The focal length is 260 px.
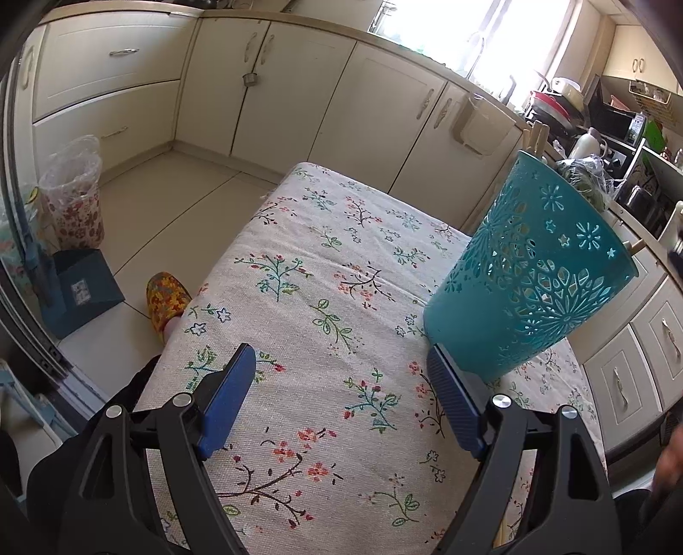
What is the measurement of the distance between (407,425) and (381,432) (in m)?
0.020

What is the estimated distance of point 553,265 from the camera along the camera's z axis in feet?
0.366

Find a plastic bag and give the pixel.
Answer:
[75, 192]

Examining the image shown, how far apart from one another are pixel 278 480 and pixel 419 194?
108.5cm

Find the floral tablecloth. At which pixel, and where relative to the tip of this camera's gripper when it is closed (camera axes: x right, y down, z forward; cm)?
(325, 308), offset (-0.9, -1.3, 5.5)

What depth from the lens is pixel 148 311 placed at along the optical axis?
494mm

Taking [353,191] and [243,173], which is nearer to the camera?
[353,191]

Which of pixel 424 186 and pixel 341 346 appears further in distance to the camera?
pixel 424 186

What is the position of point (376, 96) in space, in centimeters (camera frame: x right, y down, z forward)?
(13.6, -67.1, 79.7)

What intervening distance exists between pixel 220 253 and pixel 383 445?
0.762 meters

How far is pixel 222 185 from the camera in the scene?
1.002 meters

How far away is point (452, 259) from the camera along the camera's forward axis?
323 millimetres

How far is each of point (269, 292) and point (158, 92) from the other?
1.214 m

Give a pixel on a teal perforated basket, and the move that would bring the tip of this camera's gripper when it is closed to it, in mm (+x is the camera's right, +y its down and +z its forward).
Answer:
[537,273], offset (116, -37, -9)

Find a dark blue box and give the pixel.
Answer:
(82,289)

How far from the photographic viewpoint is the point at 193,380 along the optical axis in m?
0.112

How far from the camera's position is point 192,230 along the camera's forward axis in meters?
0.770

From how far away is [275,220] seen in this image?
23.2 cm

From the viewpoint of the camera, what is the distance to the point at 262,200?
3.378 feet

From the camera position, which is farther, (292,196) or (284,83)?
(284,83)

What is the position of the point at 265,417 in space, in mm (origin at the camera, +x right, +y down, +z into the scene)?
(-37, 70, 115)
